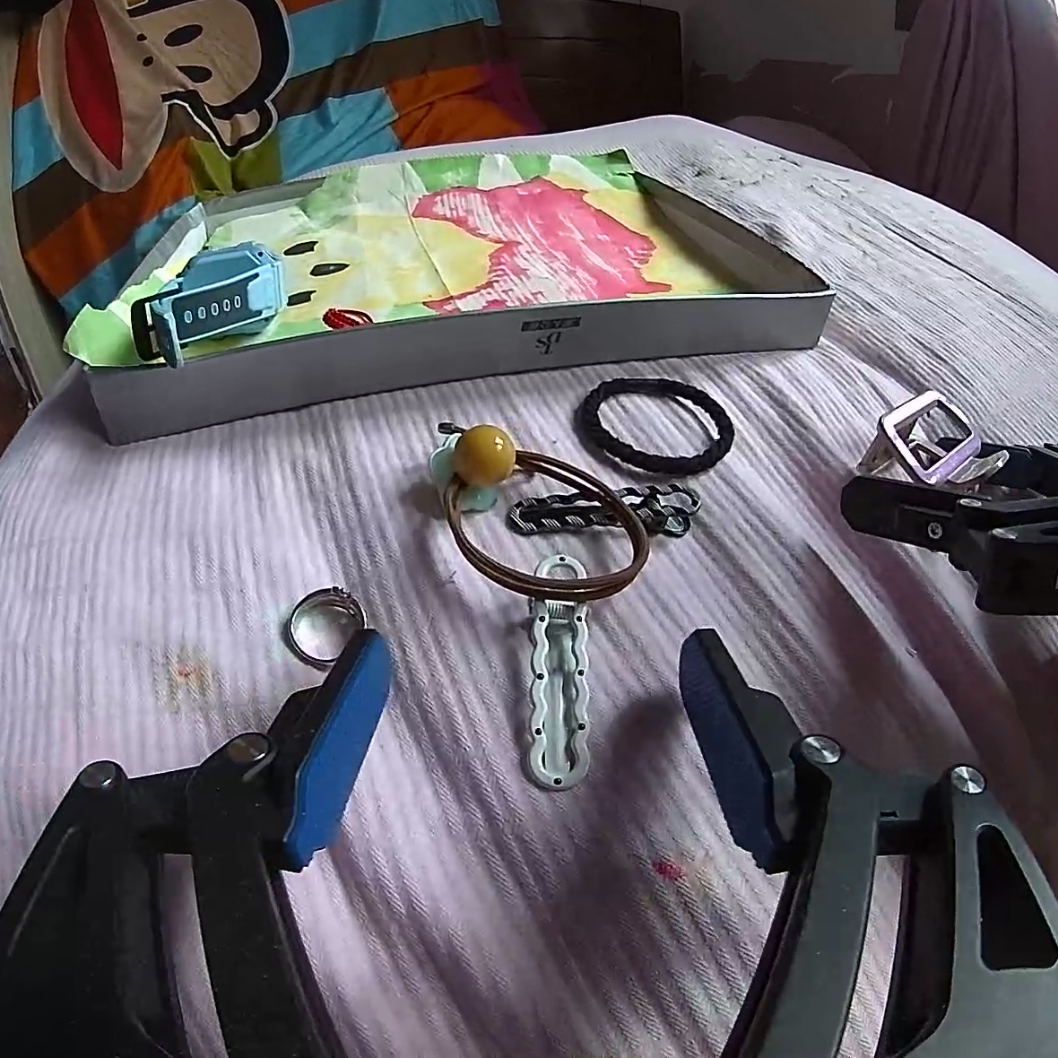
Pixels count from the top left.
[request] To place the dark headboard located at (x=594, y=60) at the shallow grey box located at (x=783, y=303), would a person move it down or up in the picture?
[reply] down
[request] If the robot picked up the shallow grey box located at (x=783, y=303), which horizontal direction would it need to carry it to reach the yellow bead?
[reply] left
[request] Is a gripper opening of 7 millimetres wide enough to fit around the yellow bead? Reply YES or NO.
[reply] NO
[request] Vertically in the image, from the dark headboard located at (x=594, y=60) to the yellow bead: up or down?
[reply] down
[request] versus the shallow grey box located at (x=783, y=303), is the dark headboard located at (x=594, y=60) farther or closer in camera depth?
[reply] farther
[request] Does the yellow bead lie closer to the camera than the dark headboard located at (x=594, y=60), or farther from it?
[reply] closer
